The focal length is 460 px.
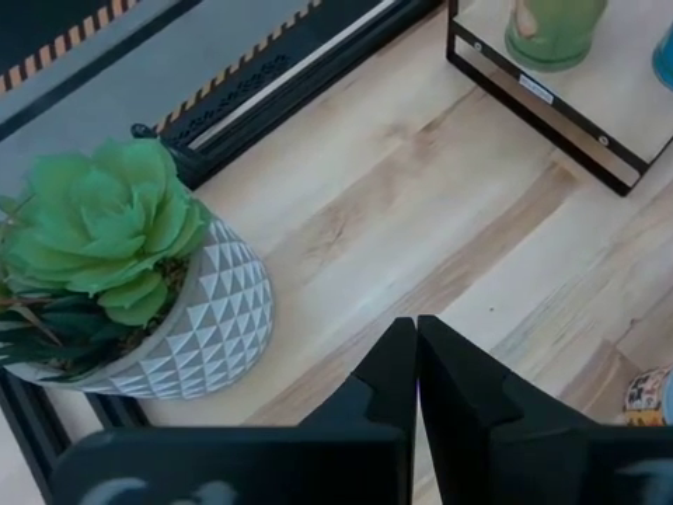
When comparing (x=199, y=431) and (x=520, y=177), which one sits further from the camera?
(x=520, y=177)

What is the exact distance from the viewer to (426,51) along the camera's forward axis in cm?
43.0

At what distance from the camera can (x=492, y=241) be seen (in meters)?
0.351

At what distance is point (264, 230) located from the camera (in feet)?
1.286

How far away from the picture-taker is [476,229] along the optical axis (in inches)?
14.08

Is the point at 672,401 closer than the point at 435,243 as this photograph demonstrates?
Yes

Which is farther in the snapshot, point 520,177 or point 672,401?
point 520,177

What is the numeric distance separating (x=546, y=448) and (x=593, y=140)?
0.365 metres

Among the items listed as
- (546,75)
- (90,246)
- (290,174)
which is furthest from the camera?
(290,174)

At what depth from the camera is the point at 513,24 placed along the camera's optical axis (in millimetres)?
340

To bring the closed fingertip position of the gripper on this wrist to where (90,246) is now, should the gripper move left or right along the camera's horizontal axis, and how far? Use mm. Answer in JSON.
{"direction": "left", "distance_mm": 134}

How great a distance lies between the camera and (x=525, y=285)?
334 millimetres

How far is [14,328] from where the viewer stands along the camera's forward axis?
0.218m

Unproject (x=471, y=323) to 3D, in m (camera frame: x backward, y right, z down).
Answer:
(-0.331, 0.101, 0.053)

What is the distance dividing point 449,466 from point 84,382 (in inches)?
8.25

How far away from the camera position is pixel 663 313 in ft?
1.010

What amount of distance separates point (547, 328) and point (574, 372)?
0.113ft

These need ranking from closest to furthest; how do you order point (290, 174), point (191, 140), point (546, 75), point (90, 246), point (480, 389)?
point (480, 389), point (90, 246), point (546, 75), point (290, 174), point (191, 140)

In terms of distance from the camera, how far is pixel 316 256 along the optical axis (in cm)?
37.4

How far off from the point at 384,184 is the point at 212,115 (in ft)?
0.616

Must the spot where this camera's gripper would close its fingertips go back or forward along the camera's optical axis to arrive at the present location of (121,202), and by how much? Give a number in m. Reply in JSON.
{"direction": "forward", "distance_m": 0.127}

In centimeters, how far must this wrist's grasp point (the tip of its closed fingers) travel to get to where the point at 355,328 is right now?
24.2

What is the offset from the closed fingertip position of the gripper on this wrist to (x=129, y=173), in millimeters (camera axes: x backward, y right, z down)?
(-132, -124, -61)

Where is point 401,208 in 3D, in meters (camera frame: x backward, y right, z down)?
(-0.376, 0.055, -0.037)

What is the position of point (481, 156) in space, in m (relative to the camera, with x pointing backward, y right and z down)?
(-0.380, 0.124, -0.082)

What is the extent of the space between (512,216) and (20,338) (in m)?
0.325

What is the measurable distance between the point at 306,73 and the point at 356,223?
153 mm
